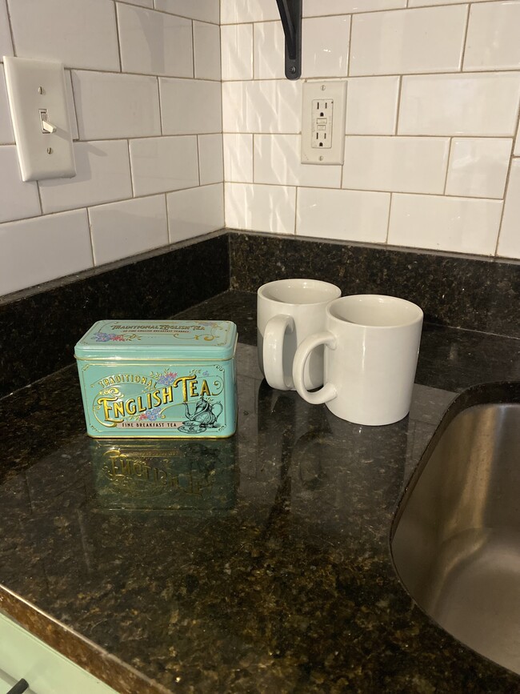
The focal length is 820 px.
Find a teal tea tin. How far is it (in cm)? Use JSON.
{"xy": [159, 378], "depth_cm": 72.9}
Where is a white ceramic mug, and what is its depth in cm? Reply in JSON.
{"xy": [365, 358], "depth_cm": 74.6}
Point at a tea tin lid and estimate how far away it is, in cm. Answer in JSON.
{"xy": [158, 339], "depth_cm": 74.1}
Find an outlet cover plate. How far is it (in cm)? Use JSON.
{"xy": [323, 122], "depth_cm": 100.2}
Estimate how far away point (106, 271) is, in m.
0.91
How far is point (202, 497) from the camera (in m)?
0.69
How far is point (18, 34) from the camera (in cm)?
77.2
